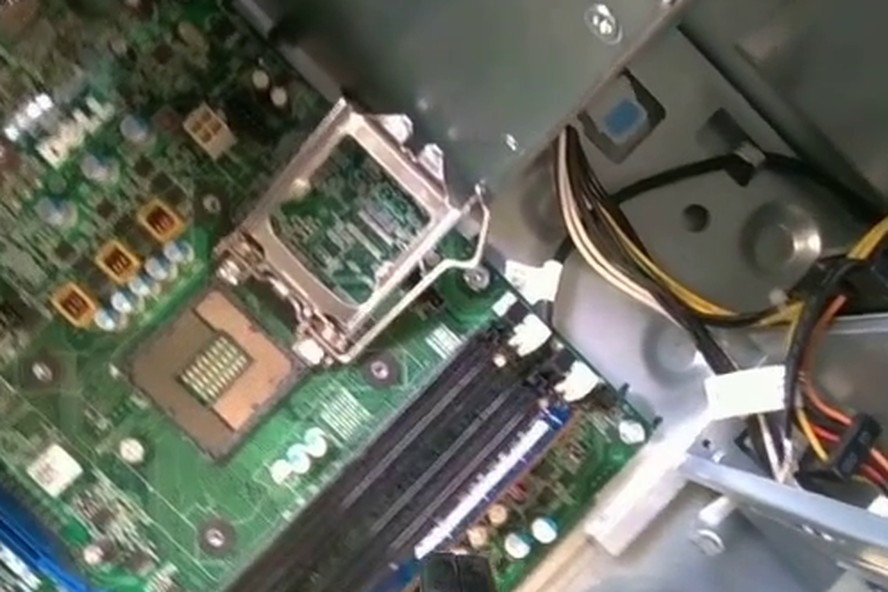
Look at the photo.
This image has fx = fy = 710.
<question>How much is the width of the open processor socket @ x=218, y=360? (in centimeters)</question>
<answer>4.1</answer>
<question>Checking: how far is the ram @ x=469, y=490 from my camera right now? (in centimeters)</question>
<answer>22.3</answer>
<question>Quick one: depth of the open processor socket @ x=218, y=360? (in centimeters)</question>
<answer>22.4</answer>
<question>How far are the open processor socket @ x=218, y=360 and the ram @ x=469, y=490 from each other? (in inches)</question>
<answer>3.5</answer>
